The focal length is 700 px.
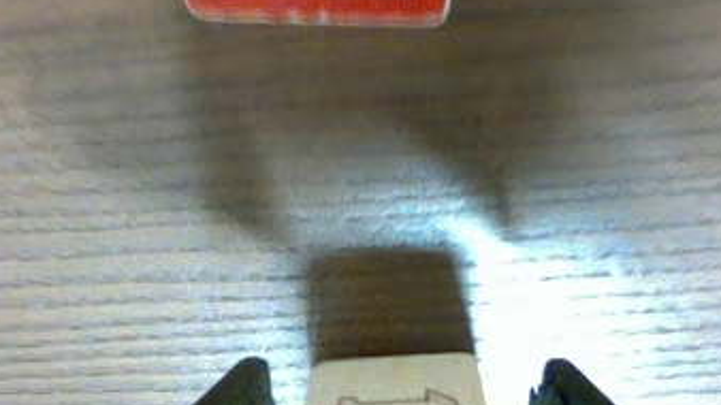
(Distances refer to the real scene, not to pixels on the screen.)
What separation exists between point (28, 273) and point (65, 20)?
4.5 centimetres

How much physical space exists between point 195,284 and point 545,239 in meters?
0.060

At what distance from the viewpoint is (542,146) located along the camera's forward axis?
0.361 ft

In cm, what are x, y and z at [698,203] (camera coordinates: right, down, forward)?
(5.6, 0.0, 11.2)

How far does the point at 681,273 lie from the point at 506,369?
1.36 inches

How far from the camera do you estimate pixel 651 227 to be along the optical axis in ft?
0.373

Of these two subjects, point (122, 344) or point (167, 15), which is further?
point (122, 344)

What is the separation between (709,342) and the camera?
121 millimetres

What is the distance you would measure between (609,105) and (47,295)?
0.101m

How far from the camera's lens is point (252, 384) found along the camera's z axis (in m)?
0.087

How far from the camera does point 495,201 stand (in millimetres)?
114

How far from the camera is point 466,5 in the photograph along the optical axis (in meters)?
0.103

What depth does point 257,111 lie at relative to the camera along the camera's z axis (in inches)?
4.38

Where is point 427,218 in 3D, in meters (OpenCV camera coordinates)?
(0.011, 0.003, 0.116)

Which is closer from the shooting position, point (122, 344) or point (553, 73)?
point (553, 73)

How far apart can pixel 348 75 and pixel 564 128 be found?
3.5 cm

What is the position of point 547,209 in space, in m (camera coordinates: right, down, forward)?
(0.031, 0.001, 0.114)

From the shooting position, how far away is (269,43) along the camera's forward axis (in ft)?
0.352

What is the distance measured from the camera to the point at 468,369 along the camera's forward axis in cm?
11.5

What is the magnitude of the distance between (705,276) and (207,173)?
0.281ft
